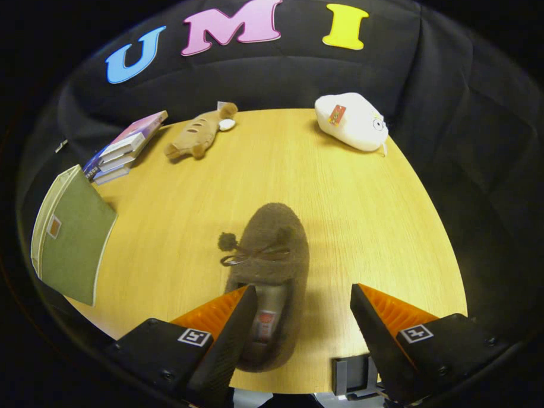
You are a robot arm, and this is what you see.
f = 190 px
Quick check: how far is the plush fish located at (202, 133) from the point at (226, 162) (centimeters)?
12.1

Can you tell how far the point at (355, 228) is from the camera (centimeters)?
26.4

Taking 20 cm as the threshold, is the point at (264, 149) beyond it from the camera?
yes

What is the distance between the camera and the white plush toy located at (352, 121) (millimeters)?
340

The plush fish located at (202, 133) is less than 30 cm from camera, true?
no

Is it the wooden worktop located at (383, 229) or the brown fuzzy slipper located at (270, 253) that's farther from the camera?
wooden worktop

